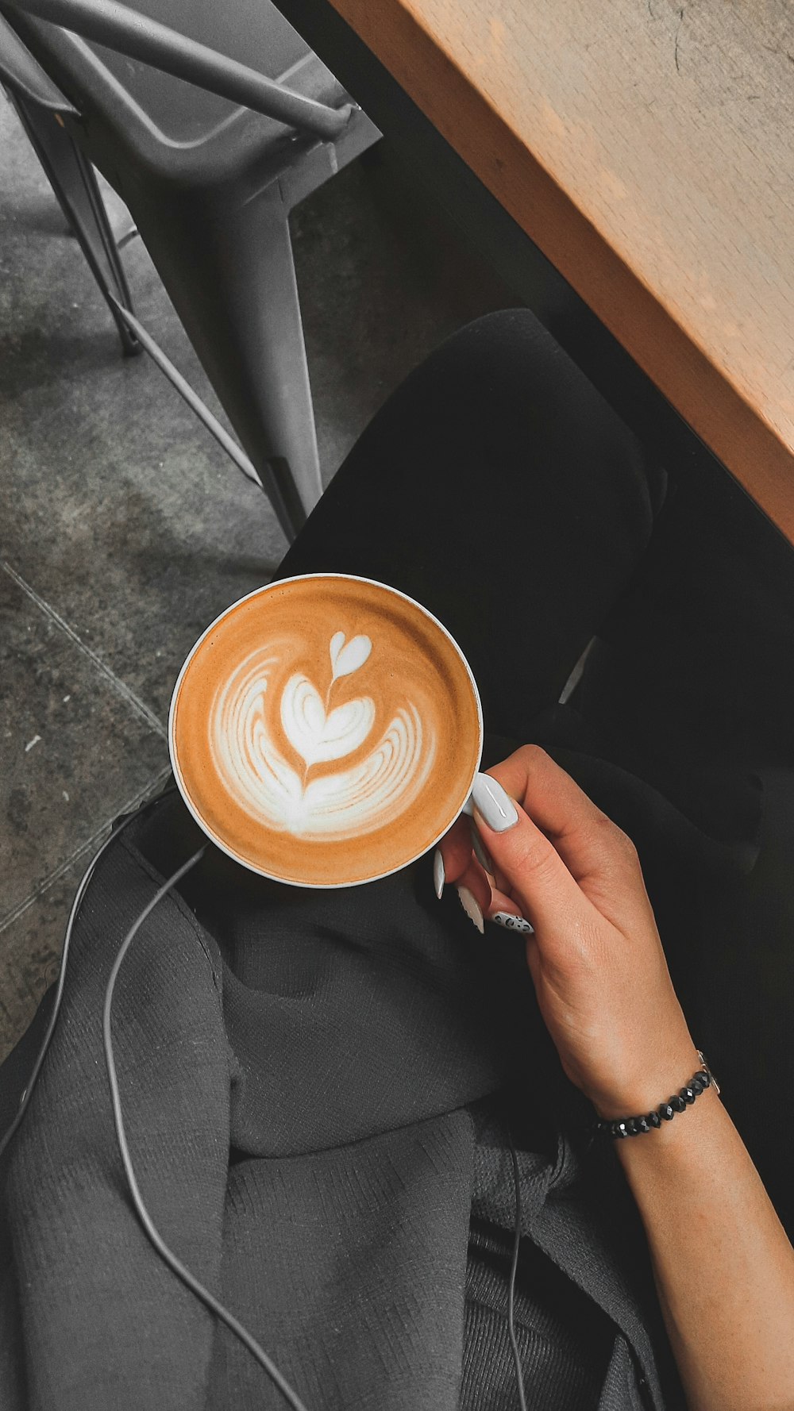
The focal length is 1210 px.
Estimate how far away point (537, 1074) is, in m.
0.481
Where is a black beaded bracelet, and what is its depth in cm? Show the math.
Position in the image: (663, 1108)
Opposite edges: (605, 1136), (714, 1077)
Size in pixels = √((714 − 605)² + (1136 − 1077)²) = 124 px
Physical size ≈ 4.6 cm
Distance from the camera = focal length × physical size / size in pixels = 1210 × 4.6 / 124 = 44.9 cm
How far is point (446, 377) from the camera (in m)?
0.551
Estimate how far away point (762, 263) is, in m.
0.320
